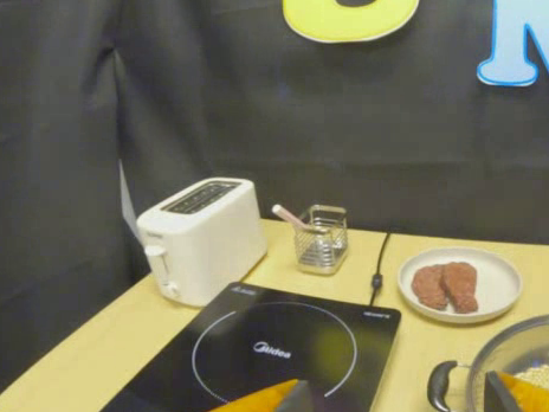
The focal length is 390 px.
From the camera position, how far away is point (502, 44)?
0.585 m

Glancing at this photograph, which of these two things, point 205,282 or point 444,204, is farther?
point 444,204

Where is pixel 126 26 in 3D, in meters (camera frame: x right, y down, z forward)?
(-0.515, -0.600, 1.001)

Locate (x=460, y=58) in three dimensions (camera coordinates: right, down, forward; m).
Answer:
(0.354, -0.343, 0.640)

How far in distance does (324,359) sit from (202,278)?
0.281 metres

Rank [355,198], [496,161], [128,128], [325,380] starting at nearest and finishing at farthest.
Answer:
[325,380] < [496,161] < [355,198] < [128,128]

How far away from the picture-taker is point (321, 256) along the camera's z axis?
692 millimetres

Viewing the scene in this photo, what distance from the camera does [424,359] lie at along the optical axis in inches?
17.70

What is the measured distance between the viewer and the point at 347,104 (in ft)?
2.603

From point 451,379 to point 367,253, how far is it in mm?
382

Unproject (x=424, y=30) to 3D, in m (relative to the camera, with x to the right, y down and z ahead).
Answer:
(0.279, -0.413, 0.653)

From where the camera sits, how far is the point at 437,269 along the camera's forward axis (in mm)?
627

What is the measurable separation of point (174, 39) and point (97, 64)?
254 mm

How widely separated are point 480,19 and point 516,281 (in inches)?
23.06

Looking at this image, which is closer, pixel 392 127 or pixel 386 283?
pixel 386 283

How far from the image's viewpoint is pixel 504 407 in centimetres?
9.9

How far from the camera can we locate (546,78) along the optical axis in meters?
0.567

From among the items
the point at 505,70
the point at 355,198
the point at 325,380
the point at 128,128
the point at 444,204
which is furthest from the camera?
the point at 128,128

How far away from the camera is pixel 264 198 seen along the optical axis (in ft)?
3.221

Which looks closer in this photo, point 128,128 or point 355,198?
point 355,198

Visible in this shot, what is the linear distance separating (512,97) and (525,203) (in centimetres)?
26.7

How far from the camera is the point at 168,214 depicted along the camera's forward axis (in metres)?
0.657

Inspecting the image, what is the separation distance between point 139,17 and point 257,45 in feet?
1.511
